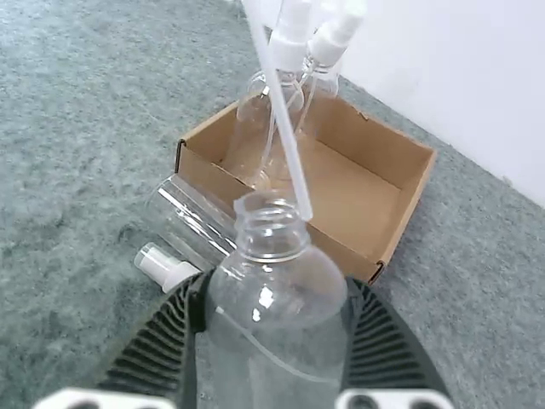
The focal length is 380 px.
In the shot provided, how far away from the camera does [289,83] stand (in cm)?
24.4

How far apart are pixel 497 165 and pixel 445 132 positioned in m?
0.062

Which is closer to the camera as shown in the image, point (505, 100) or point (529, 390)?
point (529, 390)

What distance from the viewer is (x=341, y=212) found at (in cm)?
31.0

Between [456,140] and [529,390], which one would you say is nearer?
[529,390]

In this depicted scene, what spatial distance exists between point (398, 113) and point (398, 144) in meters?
0.129

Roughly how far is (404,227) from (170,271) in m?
0.149

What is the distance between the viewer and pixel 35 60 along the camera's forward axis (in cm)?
33.5

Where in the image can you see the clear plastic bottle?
(272, 290)

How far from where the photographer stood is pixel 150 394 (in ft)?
0.261

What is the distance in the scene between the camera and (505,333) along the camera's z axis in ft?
0.923

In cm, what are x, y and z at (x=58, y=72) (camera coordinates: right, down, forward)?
(-19.3, -11.6, 33.4)

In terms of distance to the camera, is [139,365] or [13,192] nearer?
[139,365]

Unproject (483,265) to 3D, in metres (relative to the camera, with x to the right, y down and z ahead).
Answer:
(0.168, 0.050, 0.319)

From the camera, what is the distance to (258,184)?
0.299 metres

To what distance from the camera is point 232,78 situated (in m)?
0.403

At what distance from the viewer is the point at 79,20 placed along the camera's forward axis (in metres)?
0.396

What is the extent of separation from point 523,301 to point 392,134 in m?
0.169
